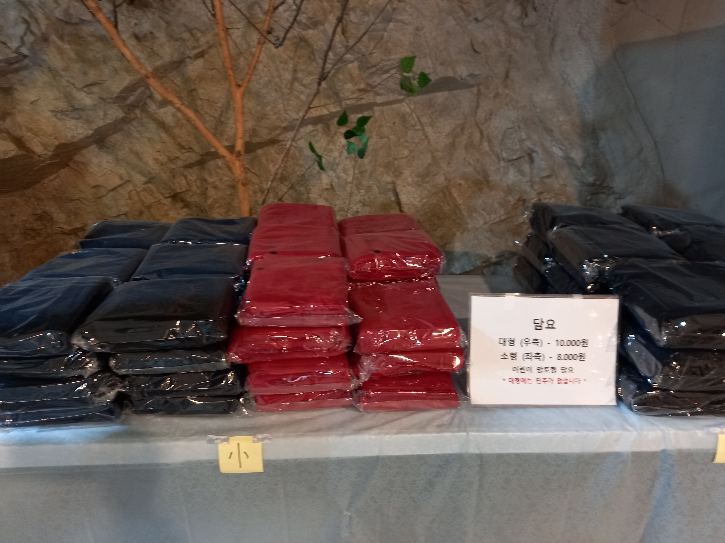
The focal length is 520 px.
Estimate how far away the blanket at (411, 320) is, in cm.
105.5
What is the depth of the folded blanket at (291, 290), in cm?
101.1
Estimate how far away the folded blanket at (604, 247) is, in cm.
132.0
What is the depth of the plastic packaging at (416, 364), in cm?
106.5
